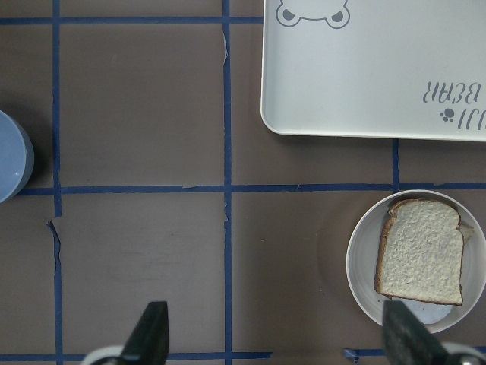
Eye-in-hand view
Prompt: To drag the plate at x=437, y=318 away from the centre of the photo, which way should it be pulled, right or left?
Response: Right.

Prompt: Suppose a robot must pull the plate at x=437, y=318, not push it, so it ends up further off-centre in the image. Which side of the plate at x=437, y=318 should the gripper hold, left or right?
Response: Right.

